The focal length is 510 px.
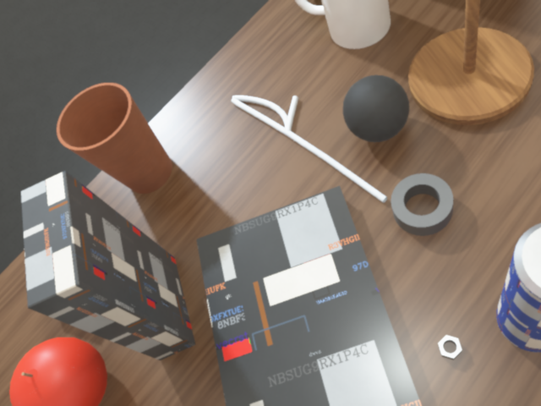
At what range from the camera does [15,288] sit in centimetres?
56.7

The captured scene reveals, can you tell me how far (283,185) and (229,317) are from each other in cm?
14.8

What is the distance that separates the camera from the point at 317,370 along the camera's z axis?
16.11 inches

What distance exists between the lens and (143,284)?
419 mm

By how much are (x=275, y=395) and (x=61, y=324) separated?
24.9 cm

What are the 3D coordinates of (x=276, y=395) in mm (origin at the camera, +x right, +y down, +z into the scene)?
(5, 156, 410)

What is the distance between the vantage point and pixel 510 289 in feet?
1.039

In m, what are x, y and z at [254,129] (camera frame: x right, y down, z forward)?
(-0.017, -0.082, 0.571)

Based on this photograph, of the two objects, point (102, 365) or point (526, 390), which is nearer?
point (526, 390)

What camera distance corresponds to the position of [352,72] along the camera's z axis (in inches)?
22.33

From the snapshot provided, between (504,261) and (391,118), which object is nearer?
(504,261)

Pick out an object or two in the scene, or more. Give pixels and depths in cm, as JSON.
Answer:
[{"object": "cup", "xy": [122, 149], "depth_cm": 49.5}, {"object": "nut", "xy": [455, 342], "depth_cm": 39.7}, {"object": "ball", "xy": [375, 108], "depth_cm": 46.2}]

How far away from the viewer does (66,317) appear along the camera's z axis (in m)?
0.355

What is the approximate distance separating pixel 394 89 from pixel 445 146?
7.9 cm

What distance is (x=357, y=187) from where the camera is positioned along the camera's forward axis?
19.56 inches

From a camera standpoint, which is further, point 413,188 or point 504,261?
point 413,188

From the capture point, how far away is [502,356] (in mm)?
388

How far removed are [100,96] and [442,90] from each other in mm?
348
